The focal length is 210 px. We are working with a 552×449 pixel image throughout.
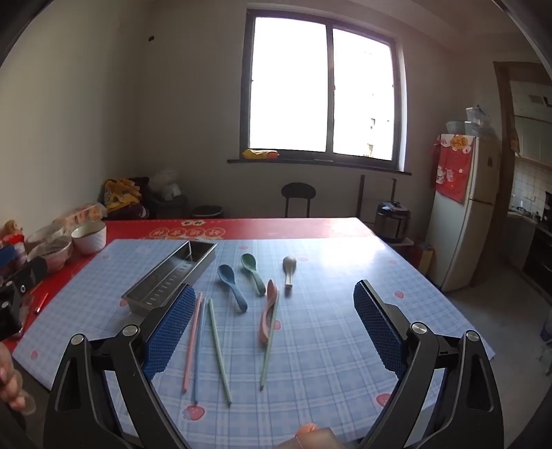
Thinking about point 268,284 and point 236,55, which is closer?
point 268,284

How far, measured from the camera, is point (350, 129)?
159.2 cm

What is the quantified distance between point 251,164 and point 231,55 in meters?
0.91

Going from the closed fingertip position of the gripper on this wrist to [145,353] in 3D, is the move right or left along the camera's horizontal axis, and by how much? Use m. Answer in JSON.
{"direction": "left", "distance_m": 0.050}

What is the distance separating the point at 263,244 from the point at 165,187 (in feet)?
3.16

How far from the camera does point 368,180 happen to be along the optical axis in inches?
63.21

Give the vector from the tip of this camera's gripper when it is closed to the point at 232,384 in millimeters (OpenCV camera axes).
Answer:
(-56, 178, 107)

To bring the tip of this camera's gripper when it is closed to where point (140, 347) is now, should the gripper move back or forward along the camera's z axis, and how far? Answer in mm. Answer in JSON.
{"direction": "back", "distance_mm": 67}

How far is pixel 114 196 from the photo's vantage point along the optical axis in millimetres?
979

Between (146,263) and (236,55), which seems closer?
(146,263)

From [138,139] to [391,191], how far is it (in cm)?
214.1

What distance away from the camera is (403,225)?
1.32 metres

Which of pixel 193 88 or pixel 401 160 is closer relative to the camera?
pixel 193 88

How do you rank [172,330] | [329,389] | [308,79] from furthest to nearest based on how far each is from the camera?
[308,79], [329,389], [172,330]

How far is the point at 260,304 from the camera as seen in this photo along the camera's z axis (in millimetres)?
405

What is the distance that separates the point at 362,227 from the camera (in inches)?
32.10

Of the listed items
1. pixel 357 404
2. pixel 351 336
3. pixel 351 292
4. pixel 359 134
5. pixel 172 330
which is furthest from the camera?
pixel 359 134

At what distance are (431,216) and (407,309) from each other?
174.6cm

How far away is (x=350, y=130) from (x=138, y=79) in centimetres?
182.5

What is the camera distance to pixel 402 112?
1467mm

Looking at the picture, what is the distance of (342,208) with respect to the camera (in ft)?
5.47

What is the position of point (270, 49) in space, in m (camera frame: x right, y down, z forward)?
(-0.010, -1.463, 1.274)

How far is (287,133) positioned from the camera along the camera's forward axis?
156.5 centimetres

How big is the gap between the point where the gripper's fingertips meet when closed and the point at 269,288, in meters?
0.31

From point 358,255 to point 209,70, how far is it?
5.157 ft

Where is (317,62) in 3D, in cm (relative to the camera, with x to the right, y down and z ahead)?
(37.6, -138.8, 134.4)

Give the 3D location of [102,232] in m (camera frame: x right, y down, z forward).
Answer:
(-0.568, 0.010, 0.552)
